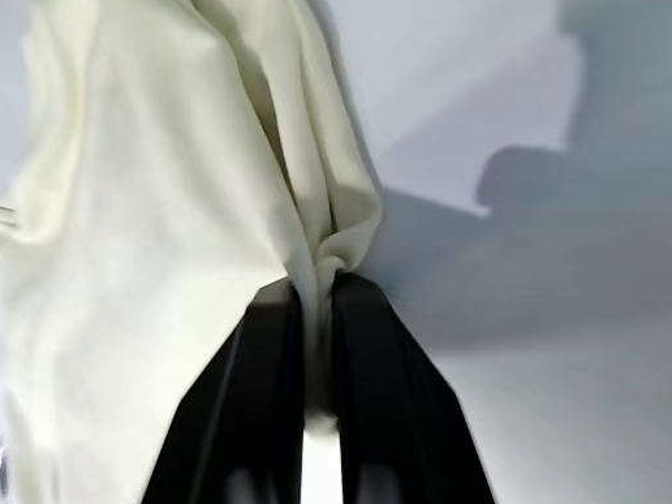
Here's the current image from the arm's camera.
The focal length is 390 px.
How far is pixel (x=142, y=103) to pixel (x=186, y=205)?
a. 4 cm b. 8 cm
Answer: a
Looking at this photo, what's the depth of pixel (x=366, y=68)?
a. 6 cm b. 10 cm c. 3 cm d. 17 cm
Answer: b
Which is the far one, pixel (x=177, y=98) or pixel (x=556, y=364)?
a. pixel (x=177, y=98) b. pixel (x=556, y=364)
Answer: a
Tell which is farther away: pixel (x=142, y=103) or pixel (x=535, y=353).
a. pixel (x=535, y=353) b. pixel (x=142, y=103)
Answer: b
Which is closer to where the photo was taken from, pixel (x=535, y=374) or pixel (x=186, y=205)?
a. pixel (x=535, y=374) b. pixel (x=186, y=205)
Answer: a
